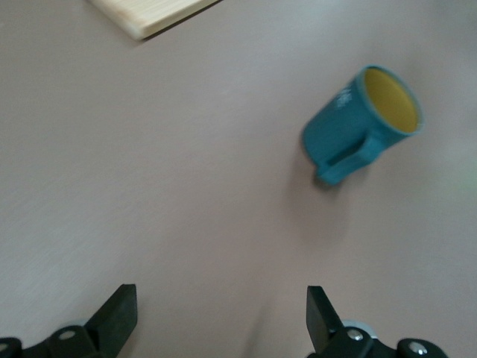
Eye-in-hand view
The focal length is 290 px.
If the end effector wanted to touch the cup seen at 362,123, how should it shift along each of its own axes? No need to be exact.
Answer:
right 12 cm, then up 11 cm, then forward 11 cm
